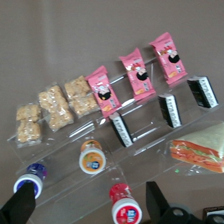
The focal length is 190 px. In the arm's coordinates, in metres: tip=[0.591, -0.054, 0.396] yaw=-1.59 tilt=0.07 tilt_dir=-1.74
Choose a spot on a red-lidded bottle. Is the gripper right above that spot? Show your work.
Red-lidded bottle: at (125, 210)
Spot straight below the gripper: (92, 118)
Error right in the image ≈ 0.057 m
Error up in the image ≈ -0.147 m
Image right, in the arm's axes = (cos(yaw), sin(yaw)) = (cos(-1.59), sin(-1.59)) = (-0.019, -1.000)
Image up, in the arm's axes = (-sin(yaw), cos(yaw)) = (1.000, -0.019)
Move = error right × image right + error up × image up = 0.057 × (-0.019, -1.000) + (-0.147) × (1.000, -0.019) = (-0.148, -0.054) m
Goal = tip + move = (0.591, -0.054) + (-0.148, -0.054) = (0.443, -0.108) m
Distance to move = √((-0.148)² + (-0.054)²) = 0.158 m
Lined up (within 0.02 m)? 0.158 ≥ 0.02, so no
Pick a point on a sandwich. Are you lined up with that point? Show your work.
Sandwich: at (203, 147)
Spot straight below the gripper: (92, 118)
Error right in the image ≈ 0.209 m
Error up in the image ≈ -0.035 m
Image right, in the arm's axes = (cos(yaw), sin(yaw)) = (cos(-1.59), sin(-1.59)) = (-0.019, -1.000)
Image up, in the arm's axes = (-sin(yaw), cos(yaw)) = (1.000, -0.019)
Move = error right × image right + error up × image up = 0.209 × (-0.019, -1.000) + (-0.035) × (1.000, -0.019) = (-0.039, -0.208) m
Goal = tip + move = (0.591, -0.054) + (-0.039, -0.208) = (0.552, -0.262) m
Distance to move = √((-0.039)² + (-0.208)²) = 0.212 m
Lined up (within 0.02 m)? 0.212 ≥ 0.02, so no
